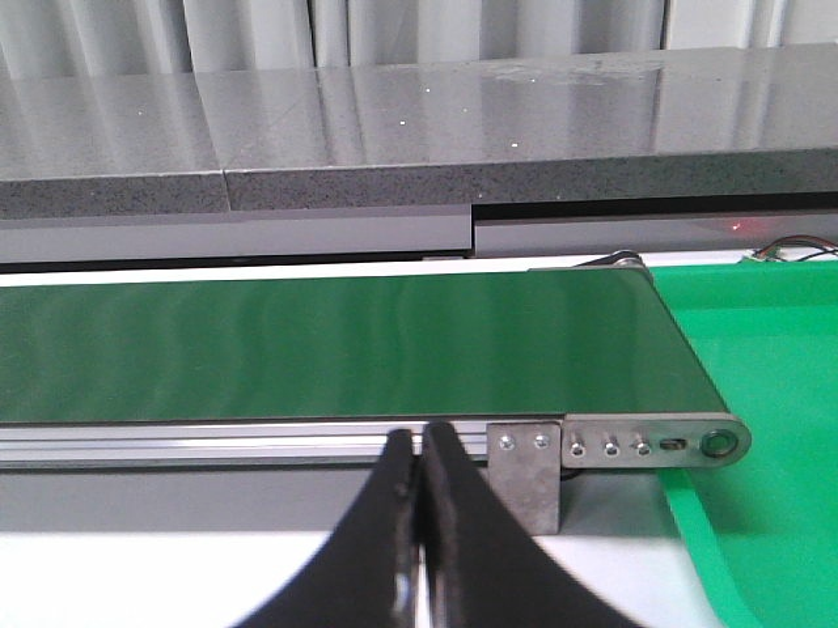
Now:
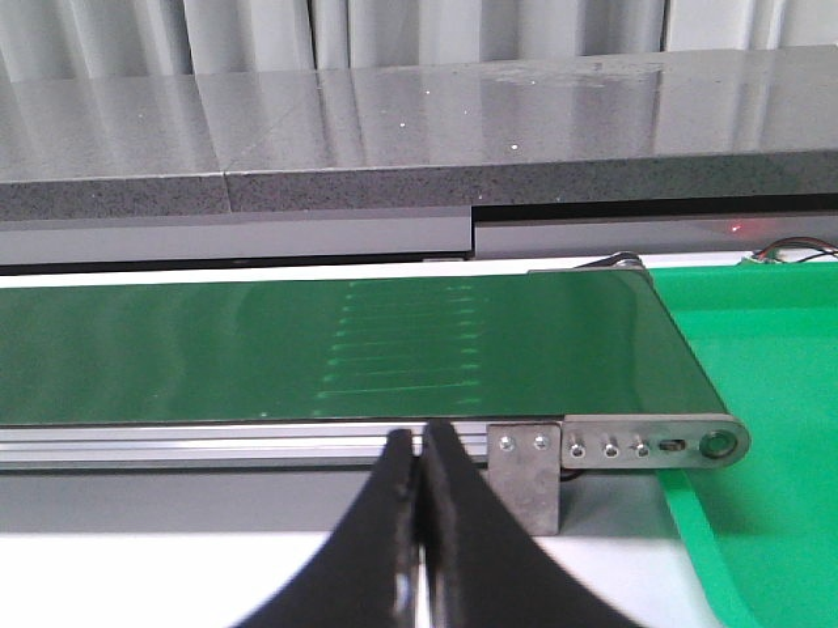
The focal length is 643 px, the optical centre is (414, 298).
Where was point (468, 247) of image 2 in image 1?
[468, 246]
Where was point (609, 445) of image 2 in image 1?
[609, 444]
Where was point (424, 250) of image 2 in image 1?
[424, 249]
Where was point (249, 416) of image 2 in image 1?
[249, 415]
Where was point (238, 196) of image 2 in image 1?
[238, 195]
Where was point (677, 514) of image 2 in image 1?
[678, 513]
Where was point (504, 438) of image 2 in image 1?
[505, 438]
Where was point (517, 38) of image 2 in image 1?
[516, 37]
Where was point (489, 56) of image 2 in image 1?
[487, 55]
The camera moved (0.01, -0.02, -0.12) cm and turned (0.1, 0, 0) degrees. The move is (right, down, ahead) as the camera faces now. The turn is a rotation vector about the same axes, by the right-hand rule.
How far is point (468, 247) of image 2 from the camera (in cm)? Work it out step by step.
Match in image 1: (468, 246)
Lens distortion: small
Without the rotation = (468, 246) rotated by (-0.1, 0, 0) degrees = (468, 247)
Parallax in x = 468 − 468 = 0 px, too small to triangulate
Depth by eye ≈ 62.6 cm
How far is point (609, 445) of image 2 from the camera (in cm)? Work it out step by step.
Match in image 1: (609, 444)
Lens distortion: small
Without the rotation = (609, 444) rotated by (-0.1, 0, 0) degrees = (609, 445)
Parallax in x = 609 − 609 = 0 px, too small to triangulate
Depth by eye ≈ 29.0 cm
